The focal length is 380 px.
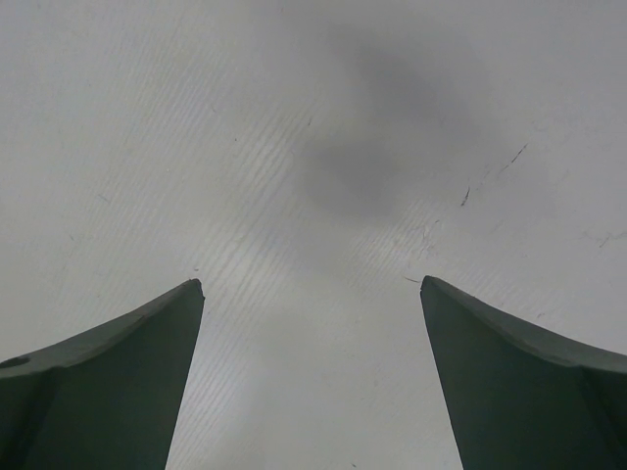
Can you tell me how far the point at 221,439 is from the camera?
329 millimetres

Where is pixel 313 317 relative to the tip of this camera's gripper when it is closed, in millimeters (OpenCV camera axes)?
(0, 41, 141)

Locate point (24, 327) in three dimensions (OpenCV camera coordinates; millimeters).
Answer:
(-240, 72, 313)

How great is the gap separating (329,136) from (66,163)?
0.190 metres

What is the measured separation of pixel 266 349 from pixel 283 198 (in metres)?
0.121

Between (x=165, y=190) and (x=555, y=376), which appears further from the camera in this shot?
(x=165, y=190)

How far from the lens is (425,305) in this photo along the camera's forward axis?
14.7 cm

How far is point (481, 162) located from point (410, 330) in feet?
0.428

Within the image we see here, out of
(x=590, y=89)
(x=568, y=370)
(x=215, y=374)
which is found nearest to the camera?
(x=568, y=370)

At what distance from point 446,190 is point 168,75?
0.200m

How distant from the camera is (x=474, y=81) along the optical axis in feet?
0.779

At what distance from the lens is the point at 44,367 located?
0.067m

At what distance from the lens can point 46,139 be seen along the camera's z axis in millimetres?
268

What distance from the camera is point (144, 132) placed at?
0.262m

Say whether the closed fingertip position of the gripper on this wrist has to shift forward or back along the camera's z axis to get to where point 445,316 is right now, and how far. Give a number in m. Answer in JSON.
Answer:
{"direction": "back", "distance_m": 0.025}

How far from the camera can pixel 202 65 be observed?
0.247 m

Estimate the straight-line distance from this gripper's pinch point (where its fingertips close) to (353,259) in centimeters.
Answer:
13.0

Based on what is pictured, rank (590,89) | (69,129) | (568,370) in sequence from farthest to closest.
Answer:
(69,129), (590,89), (568,370)

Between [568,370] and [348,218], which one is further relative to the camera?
[348,218]

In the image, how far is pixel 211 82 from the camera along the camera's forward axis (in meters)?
0.250

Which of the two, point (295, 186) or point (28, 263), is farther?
point (28, 263)

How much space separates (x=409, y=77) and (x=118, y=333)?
222mm

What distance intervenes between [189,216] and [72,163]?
0.091 m

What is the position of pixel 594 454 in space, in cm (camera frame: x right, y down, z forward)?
(4.6, 3.5, 6.3)

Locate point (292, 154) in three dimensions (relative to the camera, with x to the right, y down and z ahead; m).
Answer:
(-0.015, -0.058, 0.258)

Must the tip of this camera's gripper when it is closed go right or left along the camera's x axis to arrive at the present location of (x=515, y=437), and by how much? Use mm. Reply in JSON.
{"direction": "right", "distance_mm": 45}

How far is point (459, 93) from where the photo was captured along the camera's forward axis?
24.0 cm
